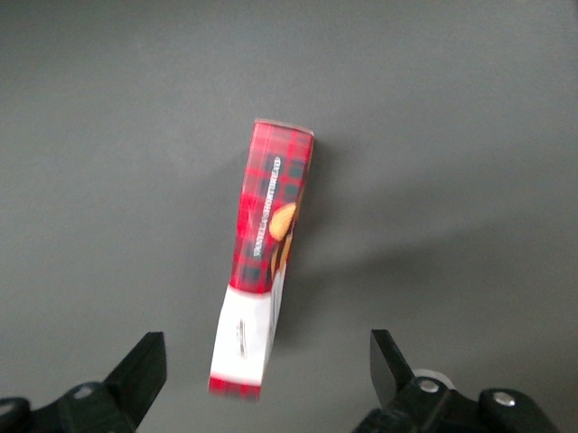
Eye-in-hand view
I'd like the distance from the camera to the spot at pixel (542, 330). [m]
0.36 metres.
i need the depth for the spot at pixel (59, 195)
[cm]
35 centimetres.
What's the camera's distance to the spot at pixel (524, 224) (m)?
0.34 metres.
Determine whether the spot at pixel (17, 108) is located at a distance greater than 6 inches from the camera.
Yes.
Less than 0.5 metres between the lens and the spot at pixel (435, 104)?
Yes.
